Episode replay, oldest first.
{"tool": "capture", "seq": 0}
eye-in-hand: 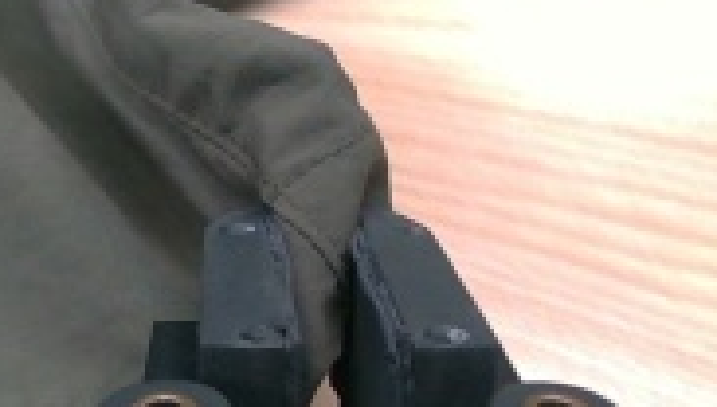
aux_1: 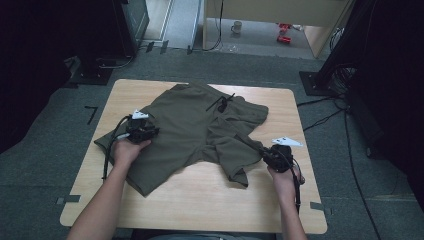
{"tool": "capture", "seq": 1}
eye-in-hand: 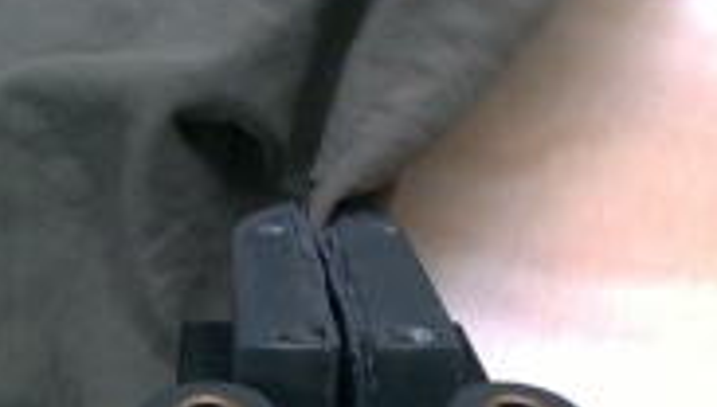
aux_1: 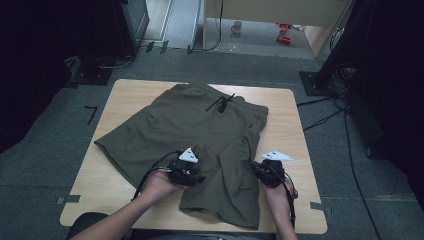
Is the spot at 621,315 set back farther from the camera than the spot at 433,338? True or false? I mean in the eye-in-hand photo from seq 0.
True
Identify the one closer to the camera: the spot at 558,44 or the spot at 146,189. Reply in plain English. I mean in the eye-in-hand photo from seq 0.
I'd say the spot at 146,189.
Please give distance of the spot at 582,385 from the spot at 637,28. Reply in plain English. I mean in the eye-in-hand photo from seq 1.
Somewhere around 2.7 inches.
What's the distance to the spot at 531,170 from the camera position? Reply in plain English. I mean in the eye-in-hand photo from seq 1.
Roughly 5.7 inches from the viewpoint.
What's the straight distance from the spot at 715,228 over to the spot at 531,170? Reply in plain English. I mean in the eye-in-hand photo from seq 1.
About 1.1 inches.
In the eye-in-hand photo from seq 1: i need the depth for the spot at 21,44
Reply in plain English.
I'd estimate 5.6 inches.
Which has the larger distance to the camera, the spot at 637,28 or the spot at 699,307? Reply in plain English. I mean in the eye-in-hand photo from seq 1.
Probably the spot at 637,28.
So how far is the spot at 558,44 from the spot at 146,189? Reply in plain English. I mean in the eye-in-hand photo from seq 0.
About 3.6 inches apart.
